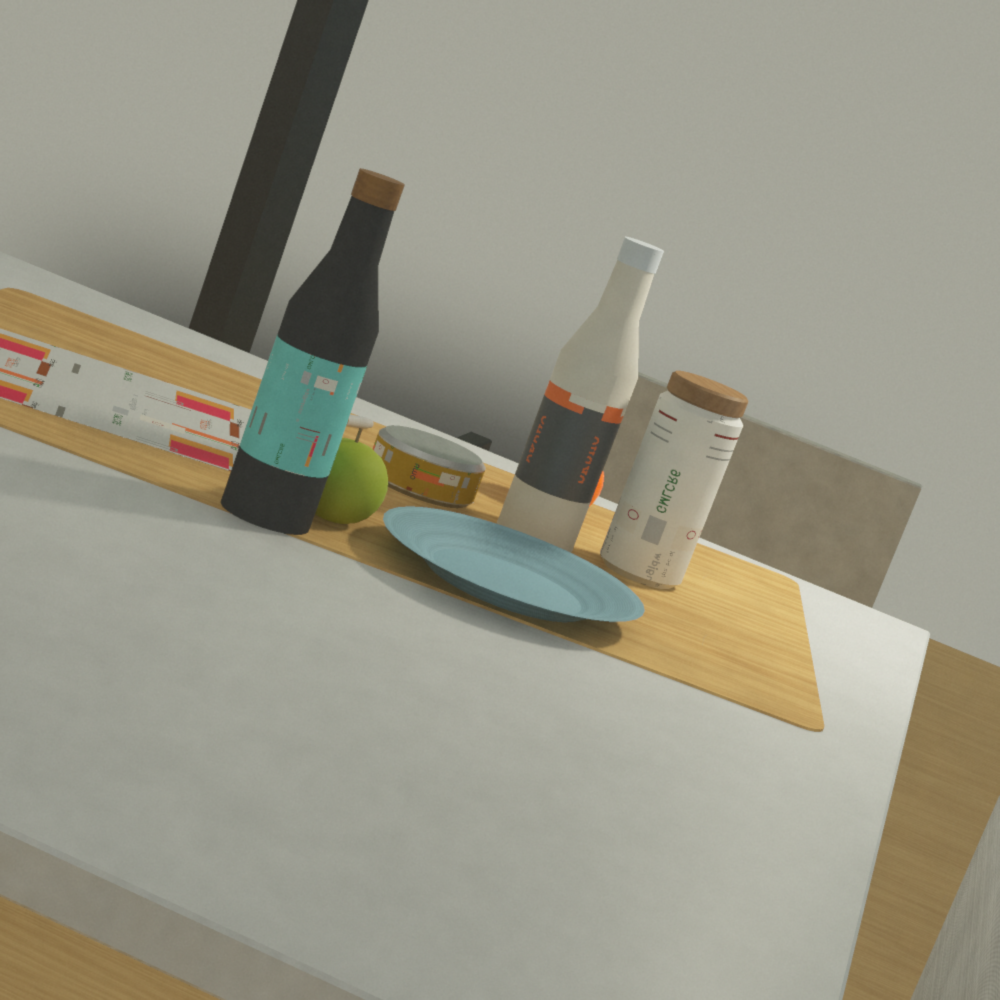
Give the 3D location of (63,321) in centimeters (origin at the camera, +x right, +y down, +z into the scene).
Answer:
(-35.2, -14.4, 175.1)

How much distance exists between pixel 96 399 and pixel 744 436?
3.420m

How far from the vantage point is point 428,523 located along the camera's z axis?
4.856 ft

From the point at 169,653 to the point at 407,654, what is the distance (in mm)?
180

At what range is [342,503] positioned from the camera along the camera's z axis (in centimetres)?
142.0

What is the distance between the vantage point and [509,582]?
4.732 feet

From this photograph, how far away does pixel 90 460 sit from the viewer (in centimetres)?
138.7

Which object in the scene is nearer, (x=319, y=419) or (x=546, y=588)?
(x=319, y=419)

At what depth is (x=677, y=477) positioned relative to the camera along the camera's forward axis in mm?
1566

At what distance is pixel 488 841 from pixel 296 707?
137 mm

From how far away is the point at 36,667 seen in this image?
1.011 metres

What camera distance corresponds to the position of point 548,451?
1.573 m

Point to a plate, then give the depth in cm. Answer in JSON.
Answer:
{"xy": [512, 567], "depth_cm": 148.4}

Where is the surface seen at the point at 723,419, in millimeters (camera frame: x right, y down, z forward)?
(161, -58, 1562)

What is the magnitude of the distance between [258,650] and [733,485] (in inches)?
149.11

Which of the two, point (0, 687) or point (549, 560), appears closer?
point (0, 687)

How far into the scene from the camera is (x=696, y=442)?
156.0 centimetres

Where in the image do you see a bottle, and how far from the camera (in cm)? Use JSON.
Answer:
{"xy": [314, 371], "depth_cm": 134.9}

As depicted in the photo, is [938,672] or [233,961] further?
[938,672]
